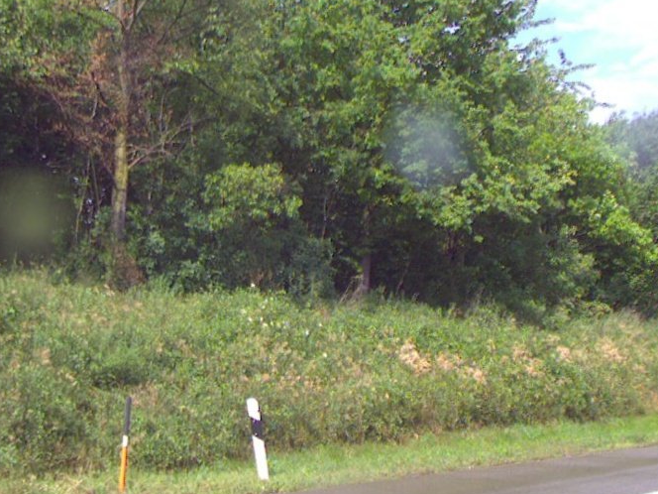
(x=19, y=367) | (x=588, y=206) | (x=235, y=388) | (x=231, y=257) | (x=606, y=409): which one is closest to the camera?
(x=19, y=367)

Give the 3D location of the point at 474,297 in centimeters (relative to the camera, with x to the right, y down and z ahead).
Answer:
(437, 156, 3206)

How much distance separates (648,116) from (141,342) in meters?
38.0

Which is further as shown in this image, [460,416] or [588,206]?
[588,206]

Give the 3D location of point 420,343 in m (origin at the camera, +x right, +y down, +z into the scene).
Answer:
(1.88, 2.01, 21.63)

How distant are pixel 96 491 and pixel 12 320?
18.0 feet

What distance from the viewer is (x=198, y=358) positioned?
16374 mm

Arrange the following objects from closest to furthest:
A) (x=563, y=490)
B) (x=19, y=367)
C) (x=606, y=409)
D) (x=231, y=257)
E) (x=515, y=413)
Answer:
(x=563, y=490) → (x=19, y=367) → (x=515, y=413) → (x=231, y=257) → (x=606, y=409)

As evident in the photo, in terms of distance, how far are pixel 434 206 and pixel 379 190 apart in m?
5.92

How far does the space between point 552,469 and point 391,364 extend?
6.24 meters

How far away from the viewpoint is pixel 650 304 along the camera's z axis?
4012 cm

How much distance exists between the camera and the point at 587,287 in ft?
120

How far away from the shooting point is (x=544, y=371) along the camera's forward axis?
23641mm

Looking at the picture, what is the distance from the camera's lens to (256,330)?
62.1 ft

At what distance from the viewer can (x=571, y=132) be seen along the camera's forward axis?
38.1 metres

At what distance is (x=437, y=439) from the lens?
18556 millimetres

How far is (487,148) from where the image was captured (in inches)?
1048

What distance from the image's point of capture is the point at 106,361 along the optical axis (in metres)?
14.5

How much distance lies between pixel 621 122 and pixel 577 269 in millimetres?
15736

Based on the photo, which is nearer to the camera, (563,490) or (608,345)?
(563,490)

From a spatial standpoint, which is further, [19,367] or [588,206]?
[588,206]

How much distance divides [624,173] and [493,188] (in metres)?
16.8

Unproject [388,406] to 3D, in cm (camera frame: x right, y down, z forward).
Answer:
(106, 280, 1826)
